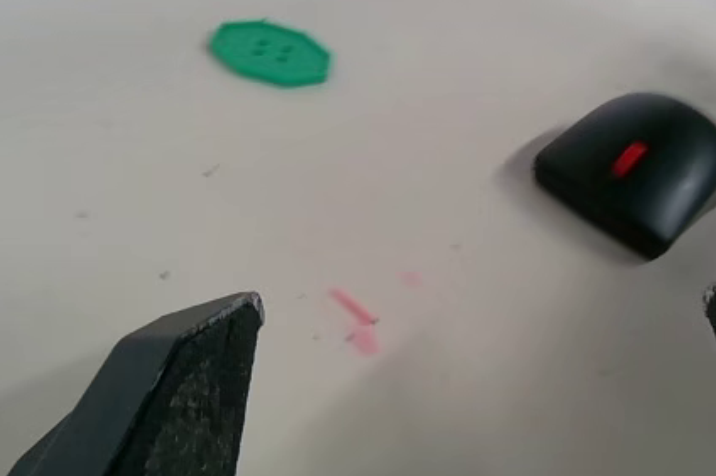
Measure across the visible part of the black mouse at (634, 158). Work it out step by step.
Physical span ≈ 5.8 cm
Opposite edges: (581, 120), (705, 210)
Apparent span = √((705 − 581)² + (210 − 120)²) = 153 px
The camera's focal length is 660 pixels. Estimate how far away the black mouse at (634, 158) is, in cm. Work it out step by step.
Distance = focal length × physical span / apparent span = 660 × 5.8 / 153 = 25.0 cm
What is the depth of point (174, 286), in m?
0.157
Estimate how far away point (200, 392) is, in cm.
7.6
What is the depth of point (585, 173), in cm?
23.9
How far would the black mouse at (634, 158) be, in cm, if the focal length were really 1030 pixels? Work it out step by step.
Distance = focal length × physical span / apparent span = 1030 × 5.8 / 153 = 39.0 cm
